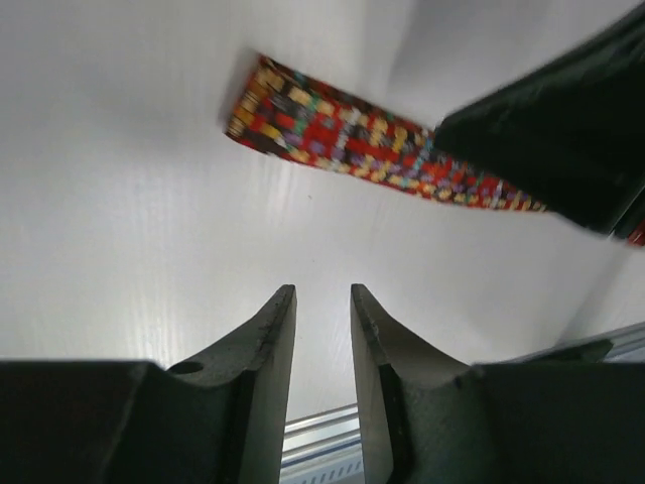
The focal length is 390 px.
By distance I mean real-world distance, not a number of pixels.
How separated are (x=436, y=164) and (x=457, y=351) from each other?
0.239 m

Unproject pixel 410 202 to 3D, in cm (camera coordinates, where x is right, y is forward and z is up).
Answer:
(5.8, 25.9, 2.7)

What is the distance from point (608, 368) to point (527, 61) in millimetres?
261

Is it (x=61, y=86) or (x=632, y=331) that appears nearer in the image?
(x=61, y=86)

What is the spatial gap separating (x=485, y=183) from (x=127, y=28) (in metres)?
0.224

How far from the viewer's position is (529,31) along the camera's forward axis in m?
0.227

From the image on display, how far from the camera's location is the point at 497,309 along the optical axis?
1.271 ft

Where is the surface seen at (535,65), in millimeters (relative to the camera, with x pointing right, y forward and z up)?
(135, 242, 112)

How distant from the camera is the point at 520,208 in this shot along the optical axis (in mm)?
302

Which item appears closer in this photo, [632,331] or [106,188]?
[106,188]

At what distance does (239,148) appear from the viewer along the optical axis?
0.192 metres

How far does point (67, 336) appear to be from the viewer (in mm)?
199

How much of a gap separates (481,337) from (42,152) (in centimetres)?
39.8

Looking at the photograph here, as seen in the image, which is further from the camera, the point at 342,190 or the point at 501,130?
the point at 342,190

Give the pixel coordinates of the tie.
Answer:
(353, 141)

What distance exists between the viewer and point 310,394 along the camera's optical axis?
32.9 centimetres

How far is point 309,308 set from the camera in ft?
0.891

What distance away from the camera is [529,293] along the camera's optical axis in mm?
399
